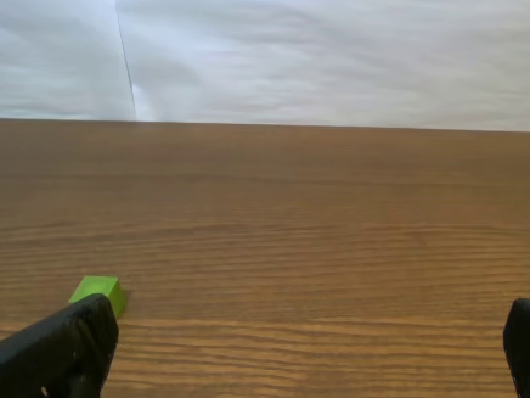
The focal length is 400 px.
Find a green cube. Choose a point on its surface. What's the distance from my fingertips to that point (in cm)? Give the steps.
Where the fingertips would meet: at (309, 319), depth ≈ 9.9 cm
Green cube: at (95, 284), depth ≈ 30.0 cm
Ahead = object depth - fingertip depth = 30.0 - 9.9 = 20.1 cm
Right of the fingertips ≈ -16.2 cm
Down from the fingertips ≈ 3.6 cm
Total distance = √(ahead² + right² + down²) = √(20.1² + (-16.2)² + 3.6²) = 26.1 cm
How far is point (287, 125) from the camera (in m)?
0.64
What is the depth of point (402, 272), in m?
0.37
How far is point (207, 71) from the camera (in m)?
0.59
